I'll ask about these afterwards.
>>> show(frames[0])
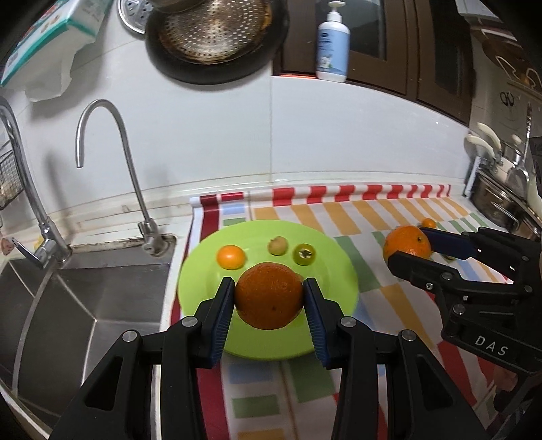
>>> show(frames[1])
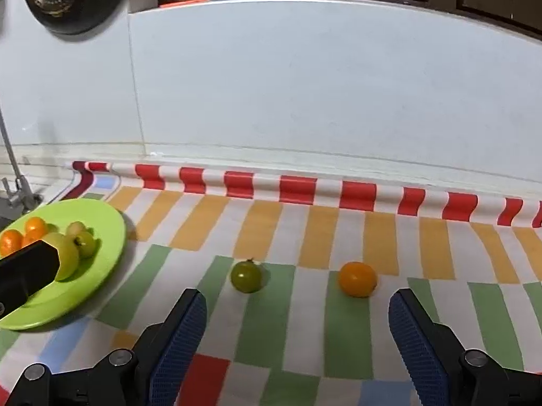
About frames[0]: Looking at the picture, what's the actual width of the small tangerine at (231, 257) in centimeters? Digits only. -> 3.8
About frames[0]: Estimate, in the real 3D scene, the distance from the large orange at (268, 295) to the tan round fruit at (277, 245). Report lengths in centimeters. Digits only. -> 18.0
